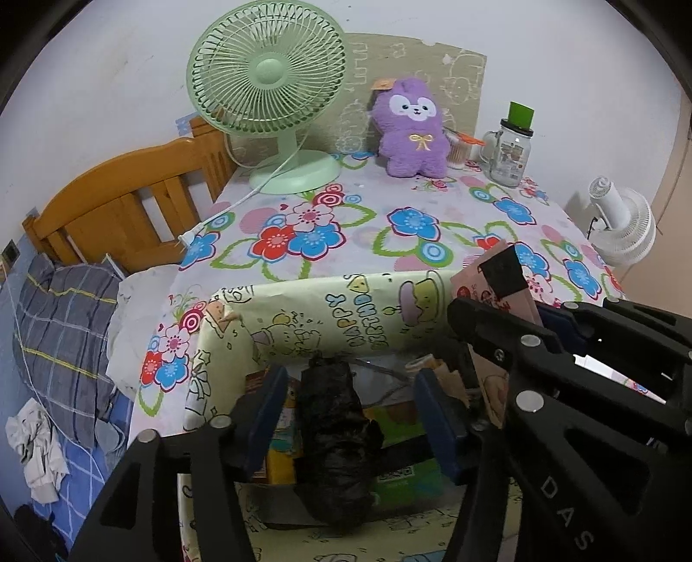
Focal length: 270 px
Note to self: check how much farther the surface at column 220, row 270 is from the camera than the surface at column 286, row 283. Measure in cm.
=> 14.9 cm
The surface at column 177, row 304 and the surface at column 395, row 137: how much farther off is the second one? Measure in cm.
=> 13.9 cm
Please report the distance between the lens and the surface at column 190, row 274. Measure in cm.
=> 29.6 cm
